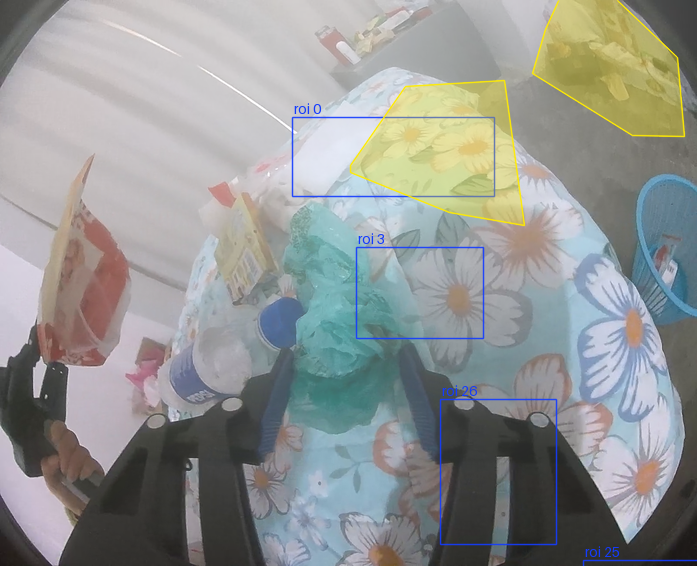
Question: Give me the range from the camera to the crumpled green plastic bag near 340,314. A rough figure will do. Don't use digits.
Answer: Twelve centimetres.

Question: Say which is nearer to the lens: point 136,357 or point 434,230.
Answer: Point 434,230.

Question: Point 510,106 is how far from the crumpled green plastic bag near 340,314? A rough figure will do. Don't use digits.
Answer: One hundred eight centimetres.

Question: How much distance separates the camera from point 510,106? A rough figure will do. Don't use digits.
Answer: Sixty-eight centimetres.

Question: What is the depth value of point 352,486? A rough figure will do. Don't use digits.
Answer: Twelve centimetres.

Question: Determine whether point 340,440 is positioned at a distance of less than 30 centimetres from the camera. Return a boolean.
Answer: True

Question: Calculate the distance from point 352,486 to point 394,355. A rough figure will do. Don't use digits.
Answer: Eight centimetres.

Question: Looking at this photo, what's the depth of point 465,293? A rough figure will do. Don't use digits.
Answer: Thirteen centimetres.

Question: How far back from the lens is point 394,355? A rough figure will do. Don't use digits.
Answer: Thirteen centimetres.

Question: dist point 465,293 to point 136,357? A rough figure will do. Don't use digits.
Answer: One hundred seventy-four centimetres.

